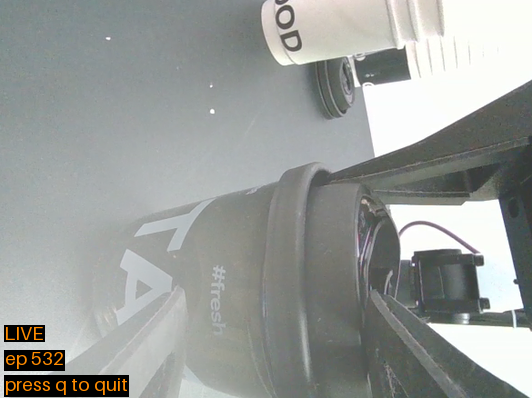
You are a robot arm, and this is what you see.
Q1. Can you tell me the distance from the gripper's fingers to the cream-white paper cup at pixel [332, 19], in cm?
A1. Something like 25.9 cm.

